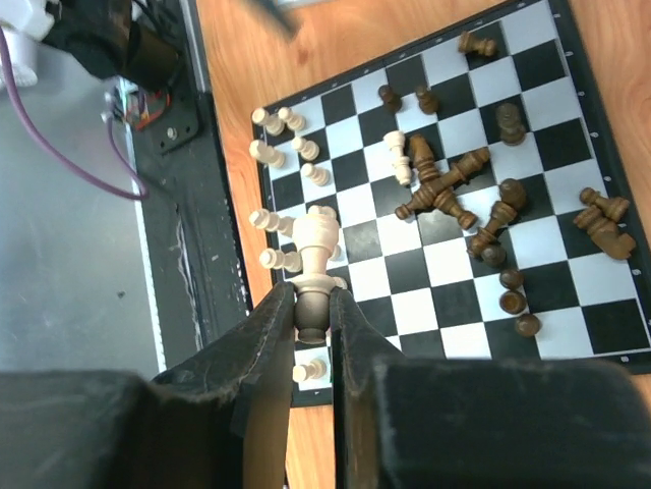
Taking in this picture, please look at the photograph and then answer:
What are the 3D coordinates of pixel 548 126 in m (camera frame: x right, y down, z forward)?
(0.159, -0.084, 0.307)

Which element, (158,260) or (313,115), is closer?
(313,115)

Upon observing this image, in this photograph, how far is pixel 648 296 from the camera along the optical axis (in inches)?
10.58

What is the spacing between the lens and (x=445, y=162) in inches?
13.29

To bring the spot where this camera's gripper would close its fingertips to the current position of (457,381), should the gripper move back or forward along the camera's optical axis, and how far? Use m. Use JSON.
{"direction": "back", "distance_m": 0.116}

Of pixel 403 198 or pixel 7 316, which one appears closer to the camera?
pixel 403 198

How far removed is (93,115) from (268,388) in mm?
608

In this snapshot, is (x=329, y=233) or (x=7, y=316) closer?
(x=329, y=233)

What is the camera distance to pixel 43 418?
1.25 inches

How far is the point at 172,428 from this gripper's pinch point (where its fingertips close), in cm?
10.6

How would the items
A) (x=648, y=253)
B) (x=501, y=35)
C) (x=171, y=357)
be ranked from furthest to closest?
1. (x=171, y=357)
2. (x=501, y=35)
3. (x=648, y=253)

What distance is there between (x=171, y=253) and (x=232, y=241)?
8.2 centimetres

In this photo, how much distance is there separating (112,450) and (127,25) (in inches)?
18.99

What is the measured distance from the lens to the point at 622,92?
30.2 cm

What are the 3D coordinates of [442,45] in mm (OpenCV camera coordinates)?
(95, -161, 350)

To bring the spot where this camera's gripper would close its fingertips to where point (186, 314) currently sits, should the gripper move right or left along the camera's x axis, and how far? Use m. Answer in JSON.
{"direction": "left", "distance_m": 0.141}

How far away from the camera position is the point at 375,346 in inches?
3.55

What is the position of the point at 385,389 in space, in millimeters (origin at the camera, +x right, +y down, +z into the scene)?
(4, 11, 33)

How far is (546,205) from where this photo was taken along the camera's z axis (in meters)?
0.301

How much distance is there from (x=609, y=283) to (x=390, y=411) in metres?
0.306

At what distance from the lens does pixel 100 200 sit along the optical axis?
0.549 meters

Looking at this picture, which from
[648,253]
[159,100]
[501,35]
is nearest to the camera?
[648,253]

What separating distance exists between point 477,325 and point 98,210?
0.470 metres

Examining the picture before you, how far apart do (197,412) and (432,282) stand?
0.302 m

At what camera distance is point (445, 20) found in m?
0.368

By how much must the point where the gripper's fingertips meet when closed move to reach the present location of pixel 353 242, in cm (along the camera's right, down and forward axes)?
(2.8, -1.8, 21.6)

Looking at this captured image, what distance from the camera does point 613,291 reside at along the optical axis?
0.277 m
